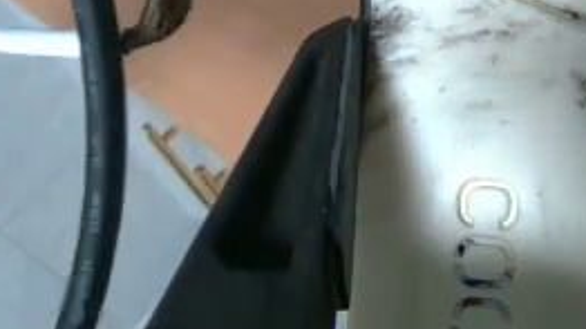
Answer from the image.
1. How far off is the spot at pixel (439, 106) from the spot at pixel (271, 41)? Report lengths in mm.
The straight-line distance between the spot at pixel (271, 41) and the spot at pixel (439, 106) is 524 mm.
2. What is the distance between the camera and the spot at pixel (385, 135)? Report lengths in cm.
The spot at pixel (385, 135) sits 12.3 cm from the camera.
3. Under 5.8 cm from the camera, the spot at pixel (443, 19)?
No.
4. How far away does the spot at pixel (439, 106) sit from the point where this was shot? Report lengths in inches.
The spot at pixel (439, 106) appears at a camera distance of 4.9 in.
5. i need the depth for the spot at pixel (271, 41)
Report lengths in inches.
The depth of the spot at pixel (271, 41) is 25.1 in.
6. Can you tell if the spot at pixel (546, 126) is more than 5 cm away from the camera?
Yes.
